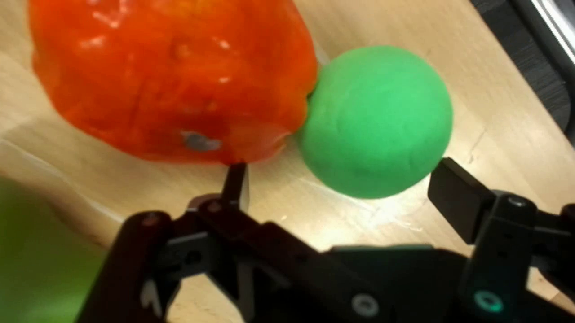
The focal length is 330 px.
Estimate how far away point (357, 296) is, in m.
0.069
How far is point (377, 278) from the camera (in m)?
0.083
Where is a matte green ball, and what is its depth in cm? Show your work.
Pixel: (377, 120)
Edges: (311, 97), (445, 150)
Size in the image = √((445 - 311)² + (150 - 97)²) = 144 px
Actual size ≈ 5.5 cm
Distance = focal length · actual size / size in the image = 330 · 5.5 / 144 = 12.6 cm
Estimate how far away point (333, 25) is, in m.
0.153
